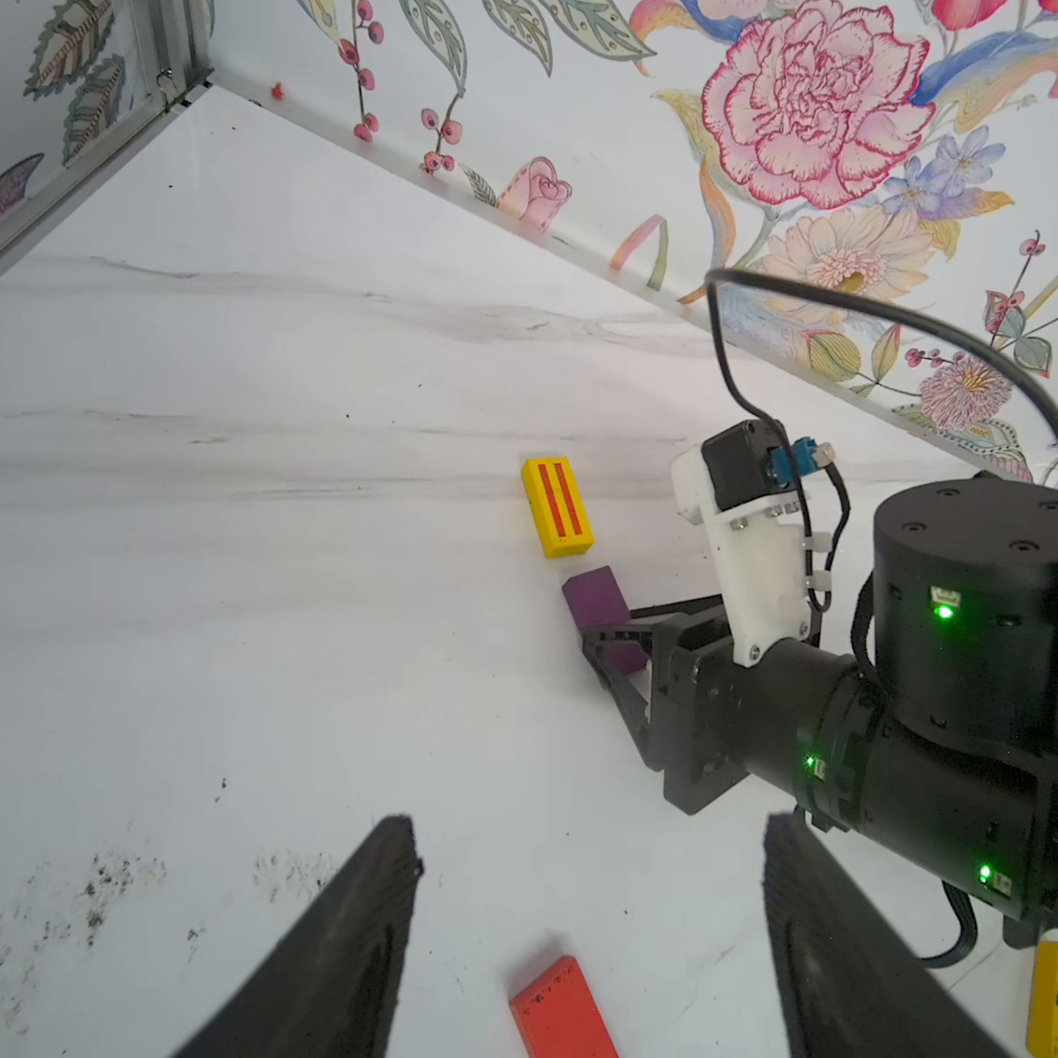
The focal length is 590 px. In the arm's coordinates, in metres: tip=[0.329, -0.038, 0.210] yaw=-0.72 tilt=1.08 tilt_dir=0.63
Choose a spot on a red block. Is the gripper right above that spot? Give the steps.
Red block: pixel (562, 1008)
Where the gripper would land: (413, 891)
Gap right in the image ≈ 0.064 m
Gap up in the image ≈ -0.038 m
Image right, in the arm's axes = (cos(yaw), sin(yaw)) = (cos(-0.72), sin(-0.72)) = (0.752, -0.659)
Image up, in the arm's axes = (-sin(yaw), cos(yaw)) = (0.659, 0.752)
Move = gap right × image right + gap up × image up = 0.064 × (0.752, -0.659) + (-0.038) × (0.659, 0.752) = (0.023, -0.071) m
Goal = tip + move = (0.329, -0.038) + (0.023, -0.071) = (0.352, -0.109) m
Length of the move = √(0.023² + (-0.071)²) = 0.075 m
Lined up (within 0.02 m)? 0.075 ≥ 0.02, so no
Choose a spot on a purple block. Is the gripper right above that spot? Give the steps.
Purple block: pixel (598, 596)
Where the gripper would land: (413, 891)
Gap right in the image ≈ 0.079 m
Gap up in the image ≈ 0.136 m
Image right, in the arm's axes = (cos(yaw), sin(yaw)) = (cos(-0.72), sin(-0.72)) = (0.752, -0.659)
Image up, in the arm's axes = (-sin(yaw), cos(yaw)) = (0.659, 0.752)
Move = gap right × image right + gap up × image up = 0.079 × (0.752, -0.659) + 0.136 × (0.659, 0.752) = (0.149, 0.050) m
Goal = tip + move = (0.329, -0.038) + (0.149, 0.050) = (0.478, 0.012) m
Length of the move = √(0.149² + 0.050²) = 0.157 m
Lined up (within 0.02 m)? 0.157 ≥ 0.02, so no
